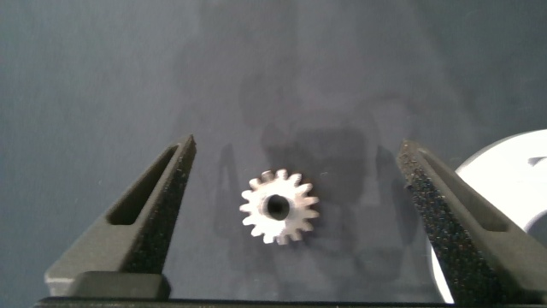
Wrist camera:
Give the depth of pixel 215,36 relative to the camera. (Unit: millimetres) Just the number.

180

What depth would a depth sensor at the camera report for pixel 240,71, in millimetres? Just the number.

179

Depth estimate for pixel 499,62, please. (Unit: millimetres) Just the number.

163

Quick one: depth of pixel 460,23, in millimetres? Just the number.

164

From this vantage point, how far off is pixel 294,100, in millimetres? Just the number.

176

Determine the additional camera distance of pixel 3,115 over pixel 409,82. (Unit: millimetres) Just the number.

31

